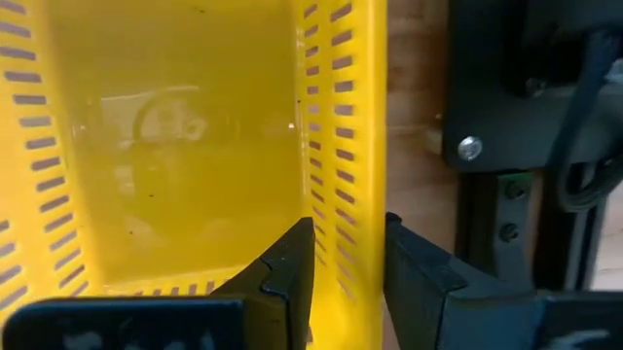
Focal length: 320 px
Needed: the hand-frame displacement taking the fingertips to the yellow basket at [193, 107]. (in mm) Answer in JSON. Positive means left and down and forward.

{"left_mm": 62, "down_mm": -37, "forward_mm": 36}

